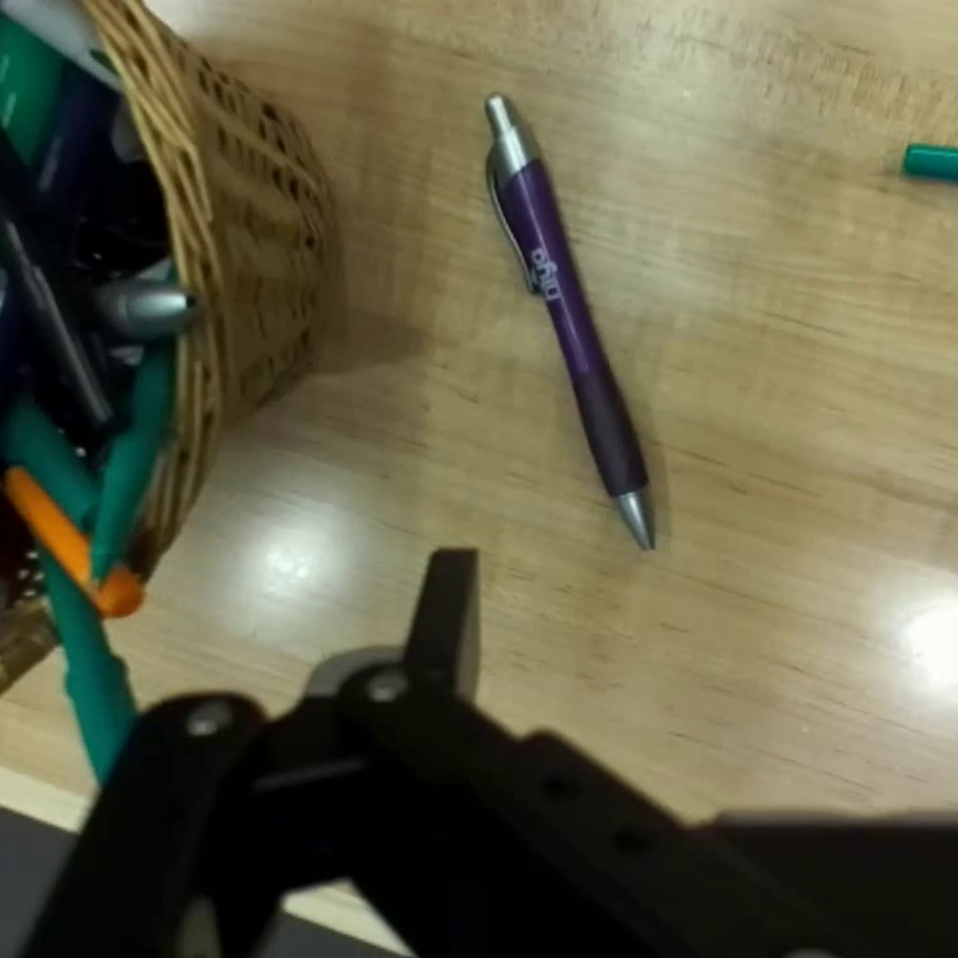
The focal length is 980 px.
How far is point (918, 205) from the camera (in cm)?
26.7
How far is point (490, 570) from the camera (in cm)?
31.7
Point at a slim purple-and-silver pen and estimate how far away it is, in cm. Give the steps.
Location: (522, 194)
Edges: (489, 97), (642, 547)
Span in pixels = √((642 - 489)² + (547 - 97)²) = 475 px
True span ≈ 13.6 cm
Distance = focal length × true span / span in pixels = 980 × 13.6 / 475 = 28.1 cm
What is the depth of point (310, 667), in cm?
33.7
